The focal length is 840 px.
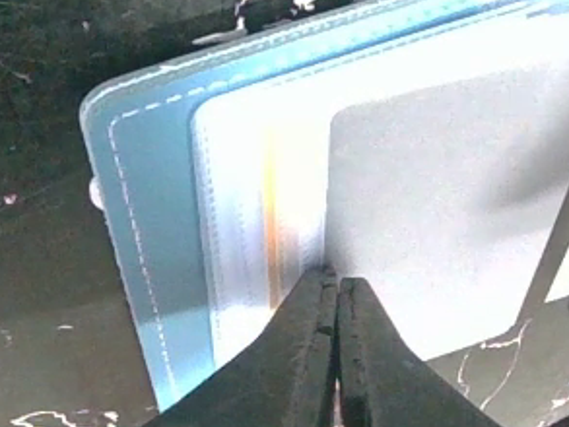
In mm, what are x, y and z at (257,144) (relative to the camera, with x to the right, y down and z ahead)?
(-4, -10, 122)

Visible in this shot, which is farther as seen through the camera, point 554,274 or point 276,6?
point 554,274

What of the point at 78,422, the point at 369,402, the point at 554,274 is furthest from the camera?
the point at 554,274

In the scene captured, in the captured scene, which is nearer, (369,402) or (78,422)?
(369,402)

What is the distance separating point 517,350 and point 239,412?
0.177 m

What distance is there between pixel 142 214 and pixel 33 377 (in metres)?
0.043

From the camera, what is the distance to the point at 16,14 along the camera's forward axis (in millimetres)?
97

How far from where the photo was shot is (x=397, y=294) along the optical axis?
0.547 feet

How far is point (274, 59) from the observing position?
0.377 feet

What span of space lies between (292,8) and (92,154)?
1.32 inches

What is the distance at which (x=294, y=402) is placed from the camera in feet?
0.287

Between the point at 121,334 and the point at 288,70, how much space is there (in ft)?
0.203

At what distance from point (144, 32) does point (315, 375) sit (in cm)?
4.7

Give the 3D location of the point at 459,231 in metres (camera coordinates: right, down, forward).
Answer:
(0.034, 0.004, 0.159)

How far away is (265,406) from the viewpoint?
0.087m

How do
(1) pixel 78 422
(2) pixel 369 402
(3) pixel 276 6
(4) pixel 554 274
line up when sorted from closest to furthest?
(2) pixel 369 402 < (3) pixel 276 6 < (1) pixel 78 422 < (4) pixel 554 274

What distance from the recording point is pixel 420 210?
0.149m

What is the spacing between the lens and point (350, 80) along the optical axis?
121 millimetres

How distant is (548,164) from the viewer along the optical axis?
155 mm

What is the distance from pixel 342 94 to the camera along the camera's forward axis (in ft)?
0.398

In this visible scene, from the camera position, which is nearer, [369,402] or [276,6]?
[369,402]

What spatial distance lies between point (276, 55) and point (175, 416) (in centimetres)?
5.3

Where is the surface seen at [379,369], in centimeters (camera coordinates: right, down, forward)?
(1.1, 1.8, 9.7)
